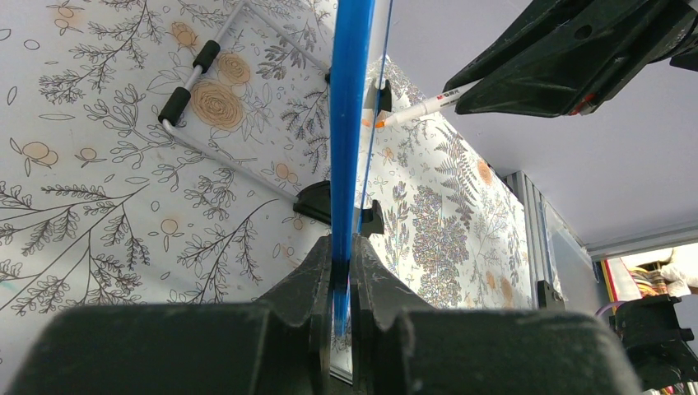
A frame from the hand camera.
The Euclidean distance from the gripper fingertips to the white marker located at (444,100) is 13 centimetres.
